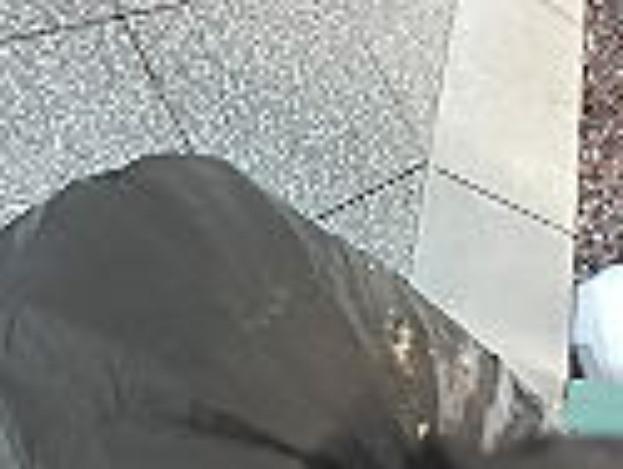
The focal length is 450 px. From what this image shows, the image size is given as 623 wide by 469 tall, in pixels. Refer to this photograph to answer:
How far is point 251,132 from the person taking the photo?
0.992 m

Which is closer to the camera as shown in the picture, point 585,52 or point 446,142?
point 446,142

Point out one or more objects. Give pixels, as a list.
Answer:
- black trash bag (147, 286)

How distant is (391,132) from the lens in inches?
45.96

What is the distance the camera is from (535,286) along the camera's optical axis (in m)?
1.275

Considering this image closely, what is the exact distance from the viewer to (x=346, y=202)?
1.064m

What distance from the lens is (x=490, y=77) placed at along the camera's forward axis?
137.6cm

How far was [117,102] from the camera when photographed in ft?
2.878

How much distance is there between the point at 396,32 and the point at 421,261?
638 mm

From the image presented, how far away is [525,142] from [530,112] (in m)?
0.114

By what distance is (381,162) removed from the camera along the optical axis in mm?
1132

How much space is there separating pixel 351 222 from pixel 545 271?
633 mm

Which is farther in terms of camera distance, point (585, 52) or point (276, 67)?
point (585, 52)

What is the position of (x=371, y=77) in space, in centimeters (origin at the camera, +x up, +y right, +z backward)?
(40.6, 15.3, -118.0)

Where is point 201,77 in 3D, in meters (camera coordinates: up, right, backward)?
(0.340, -0.238, -0.970)

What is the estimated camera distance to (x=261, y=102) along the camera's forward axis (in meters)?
1.021

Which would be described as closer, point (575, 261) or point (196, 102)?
point (196, 102)

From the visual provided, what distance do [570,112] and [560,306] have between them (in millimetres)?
656
